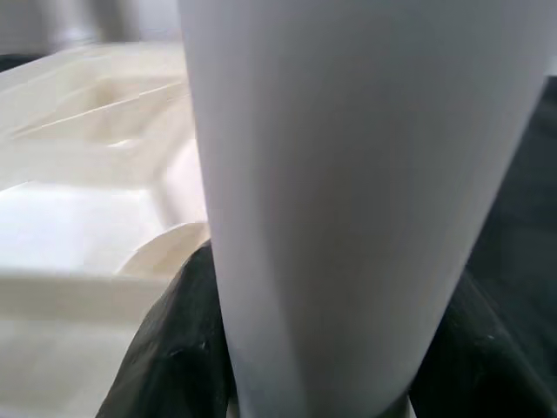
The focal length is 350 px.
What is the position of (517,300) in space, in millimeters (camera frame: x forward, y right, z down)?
(154, 105, 42)

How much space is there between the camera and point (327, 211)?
0.176ft

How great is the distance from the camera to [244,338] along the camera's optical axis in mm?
59

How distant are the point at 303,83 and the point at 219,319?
0.132 feet

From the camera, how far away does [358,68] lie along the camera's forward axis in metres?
0.045

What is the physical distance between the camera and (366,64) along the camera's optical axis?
0.146ft

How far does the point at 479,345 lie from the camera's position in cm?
5.5

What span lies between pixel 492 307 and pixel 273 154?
0.151 feet

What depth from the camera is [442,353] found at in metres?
0.058

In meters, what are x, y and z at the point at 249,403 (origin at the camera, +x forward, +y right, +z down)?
(0.063, -0.005, 0.036)

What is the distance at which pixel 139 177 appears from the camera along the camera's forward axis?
0.786 ft

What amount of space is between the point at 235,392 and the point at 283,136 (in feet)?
0.157

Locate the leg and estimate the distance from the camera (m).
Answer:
(348, 200), 0.053 m

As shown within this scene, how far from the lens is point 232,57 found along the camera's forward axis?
0.155 ft

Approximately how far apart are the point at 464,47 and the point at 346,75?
0.015 metres
